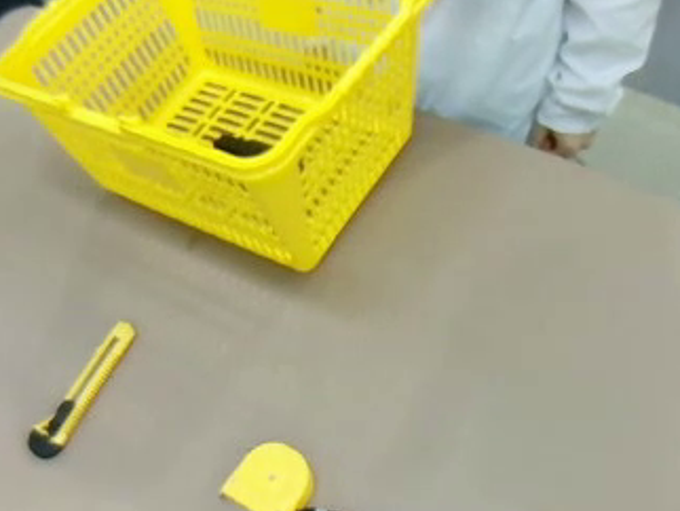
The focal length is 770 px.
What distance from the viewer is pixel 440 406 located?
0.591 meters

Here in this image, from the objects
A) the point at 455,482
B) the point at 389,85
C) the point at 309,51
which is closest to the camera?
the point at 455,482

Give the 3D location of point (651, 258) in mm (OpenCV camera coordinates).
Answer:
(269, -2, 631)

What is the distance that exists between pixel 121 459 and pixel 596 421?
0.391 m

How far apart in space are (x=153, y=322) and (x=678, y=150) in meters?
1.589

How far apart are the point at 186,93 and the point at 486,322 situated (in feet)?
1.440

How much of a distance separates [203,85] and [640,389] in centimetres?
57.1

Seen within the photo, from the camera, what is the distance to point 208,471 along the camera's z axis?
0.596m

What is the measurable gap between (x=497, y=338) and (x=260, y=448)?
20.9cm

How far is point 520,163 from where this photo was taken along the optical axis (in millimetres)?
714

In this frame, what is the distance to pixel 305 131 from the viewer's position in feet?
1.726

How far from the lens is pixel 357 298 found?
663 millimetres

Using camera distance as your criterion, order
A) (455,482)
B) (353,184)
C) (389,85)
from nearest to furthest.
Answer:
(455,482) < (389,85) < (353,184)

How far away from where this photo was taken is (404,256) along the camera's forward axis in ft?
2.228

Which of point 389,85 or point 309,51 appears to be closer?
point 389,85

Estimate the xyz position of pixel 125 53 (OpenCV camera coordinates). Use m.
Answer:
(-0.226, -0.215, 0.774)

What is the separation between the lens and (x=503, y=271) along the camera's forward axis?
65.1 centimetres

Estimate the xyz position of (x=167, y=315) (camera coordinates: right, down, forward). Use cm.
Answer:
(-15.8, 5.3, 69.2)

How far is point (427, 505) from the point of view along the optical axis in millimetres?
547

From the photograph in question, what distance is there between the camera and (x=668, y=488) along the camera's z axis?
0.516 m

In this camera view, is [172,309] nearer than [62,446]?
No

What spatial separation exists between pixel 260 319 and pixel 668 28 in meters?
1.929

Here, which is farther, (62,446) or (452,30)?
(452,30)
